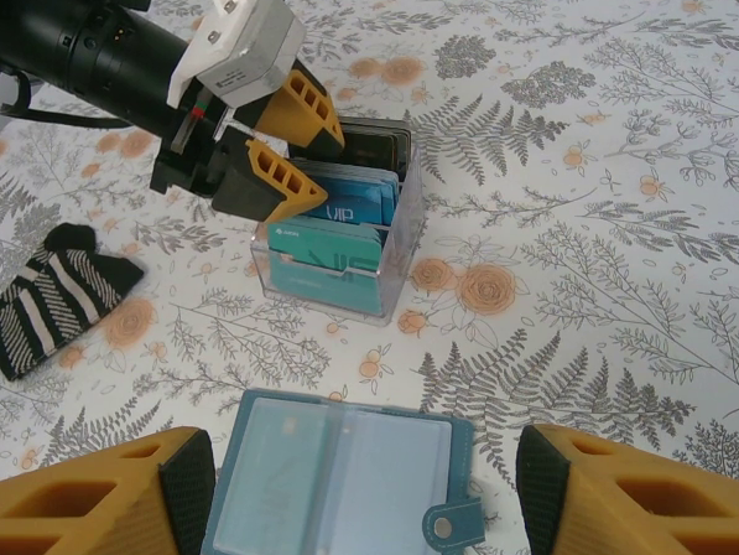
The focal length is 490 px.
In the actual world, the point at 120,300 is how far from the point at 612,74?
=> It comes to 462 mm.
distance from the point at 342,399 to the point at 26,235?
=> About 391 mm apart.
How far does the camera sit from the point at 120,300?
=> Maybe 419 mm.
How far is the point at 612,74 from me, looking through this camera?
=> About 409 mm from the camera.
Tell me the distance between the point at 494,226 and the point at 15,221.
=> That's roughly 492 mm.
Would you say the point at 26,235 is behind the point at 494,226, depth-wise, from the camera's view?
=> Yep.
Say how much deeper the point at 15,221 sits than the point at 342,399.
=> Around 177 mm, I think.
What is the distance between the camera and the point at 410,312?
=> Somewhere near 349 mm.
